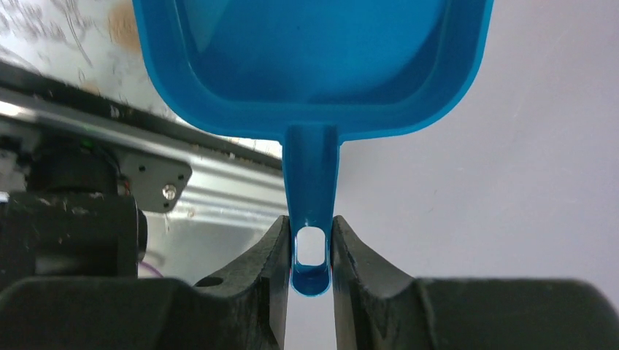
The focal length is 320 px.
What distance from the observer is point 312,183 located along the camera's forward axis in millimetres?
117

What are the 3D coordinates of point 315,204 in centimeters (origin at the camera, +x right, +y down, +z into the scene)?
(0.1, 1.0, 12.1)

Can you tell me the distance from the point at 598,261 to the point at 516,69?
20.3 cm

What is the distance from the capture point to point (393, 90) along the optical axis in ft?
0.399

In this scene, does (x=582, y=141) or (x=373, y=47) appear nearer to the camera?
(x=373, y=47)

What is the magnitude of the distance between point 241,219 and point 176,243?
88mm

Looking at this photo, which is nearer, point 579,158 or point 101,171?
point 101,171

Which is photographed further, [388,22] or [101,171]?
[101,171]

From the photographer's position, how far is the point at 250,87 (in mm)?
121

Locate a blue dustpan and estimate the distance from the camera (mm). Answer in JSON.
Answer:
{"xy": [314, 51], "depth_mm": 116}

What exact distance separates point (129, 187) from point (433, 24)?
12.55 inches

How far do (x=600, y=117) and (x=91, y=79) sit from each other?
444 mm

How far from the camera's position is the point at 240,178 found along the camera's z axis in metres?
0.399

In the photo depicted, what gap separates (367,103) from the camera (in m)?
0.123

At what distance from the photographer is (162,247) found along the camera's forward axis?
0.403 m

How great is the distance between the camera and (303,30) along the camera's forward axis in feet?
0.372

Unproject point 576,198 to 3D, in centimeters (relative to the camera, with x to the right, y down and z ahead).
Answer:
(24.0, 1.8, 28.4)

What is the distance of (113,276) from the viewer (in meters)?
0.195
